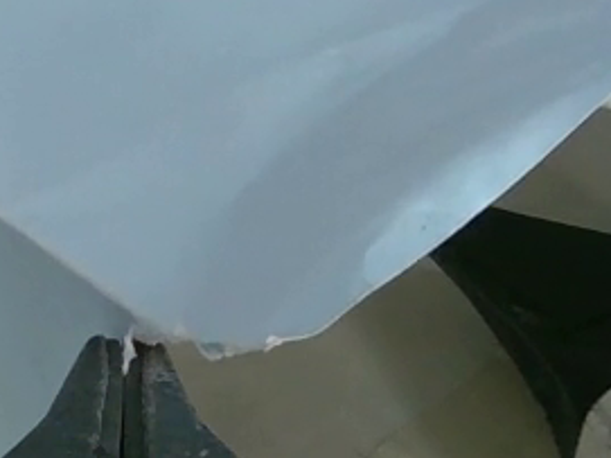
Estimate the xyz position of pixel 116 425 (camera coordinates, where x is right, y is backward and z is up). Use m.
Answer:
(-0.021, -0.107, -0.022)

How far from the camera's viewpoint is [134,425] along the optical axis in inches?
4.22

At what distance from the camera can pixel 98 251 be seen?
0.153 metres

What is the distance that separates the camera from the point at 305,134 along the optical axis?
173 millimetres

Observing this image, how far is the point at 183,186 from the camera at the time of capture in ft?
0.538

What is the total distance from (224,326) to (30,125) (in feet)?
0.236

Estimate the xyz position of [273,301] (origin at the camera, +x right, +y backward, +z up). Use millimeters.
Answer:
(-5, -139, -10)

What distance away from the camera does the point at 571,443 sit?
0.239m

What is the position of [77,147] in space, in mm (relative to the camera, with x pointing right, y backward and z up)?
(-42, -176, 15)

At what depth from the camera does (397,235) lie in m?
0.149

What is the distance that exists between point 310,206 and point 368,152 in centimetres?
1.6

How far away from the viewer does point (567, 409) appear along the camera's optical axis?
0.241 m

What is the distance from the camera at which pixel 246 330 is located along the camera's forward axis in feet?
0.439

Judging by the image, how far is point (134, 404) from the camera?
11.4cm
